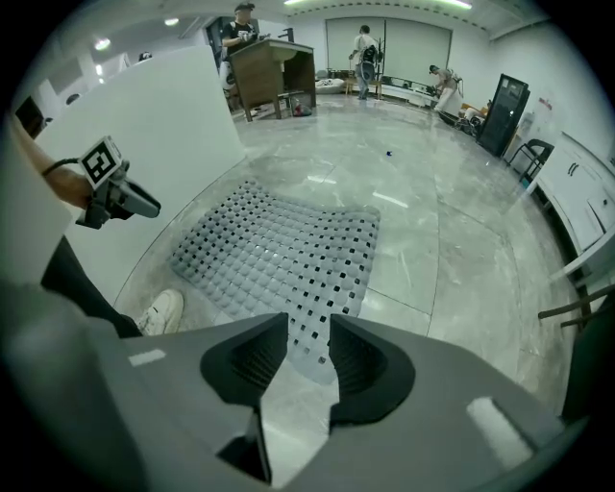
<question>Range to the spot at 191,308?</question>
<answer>It's about 262 millimetres away.</answer>
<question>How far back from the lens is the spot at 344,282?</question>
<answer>Approximately 236 millimetres.</answer>
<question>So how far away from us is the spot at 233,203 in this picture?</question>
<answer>I'd estimate 387 millimetres.</answer>
